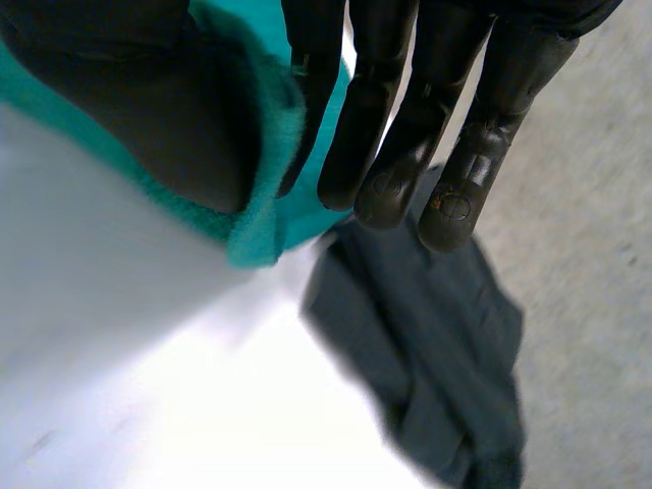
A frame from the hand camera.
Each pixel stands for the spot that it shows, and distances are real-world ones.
Say how far pixel [235, 372] is from pixel [171, 237]. A rough figure will do. Answer: 7cm
Say how far pixel [110, 291] is from pixel [620, 469]. A rough figure will do. Answer: 84cm
Say how far pixel [498, 411] is from pixel [431, 411]. A rough figure will do. Answer: 5cm
Check whether the distance from the camera to pixel [561, 270] exceeds 140cm. Reply YES or NO. Answer: NO
Where along the depth axis is pixel [235, 372], counting from the camera? A rough figure will do. Answer: 19cm
As seen in the photo, which lies farther from the camera: pixel [620, 469] or pixel [498, 411]? Answer: Pixel [620, 469]
What's the distance from my viewpoint to pixel [110, 291]? A rough figure will do. Answer: 15cm
